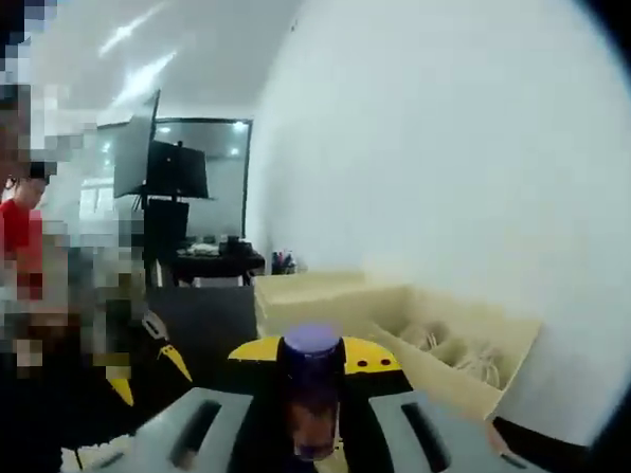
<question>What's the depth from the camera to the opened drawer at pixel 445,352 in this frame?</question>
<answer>about 8.3 in</answer>
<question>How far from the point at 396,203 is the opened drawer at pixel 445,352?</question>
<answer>about 9.8 in</answer>
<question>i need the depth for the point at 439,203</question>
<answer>about 10.9 in</answer>
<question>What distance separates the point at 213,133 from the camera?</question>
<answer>about 97.8 in</answer>
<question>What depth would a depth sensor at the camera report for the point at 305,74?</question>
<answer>about 31.9 in</answer>
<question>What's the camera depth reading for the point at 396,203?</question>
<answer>about 14.3 in</answer>
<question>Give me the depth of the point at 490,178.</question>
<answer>about 7.8 in</answer>
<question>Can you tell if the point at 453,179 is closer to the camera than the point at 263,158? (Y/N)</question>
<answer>Y</answer>
